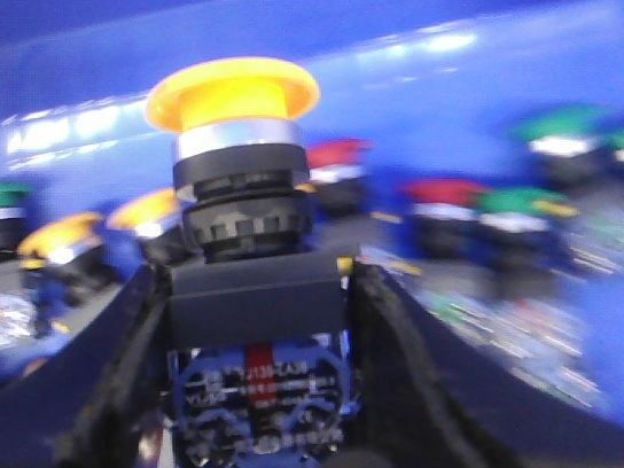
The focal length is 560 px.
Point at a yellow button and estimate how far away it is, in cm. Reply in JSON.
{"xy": [235, 88], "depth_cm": 10.6}
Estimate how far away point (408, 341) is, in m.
0.084
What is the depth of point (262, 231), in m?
0.104
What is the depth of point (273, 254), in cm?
10.8
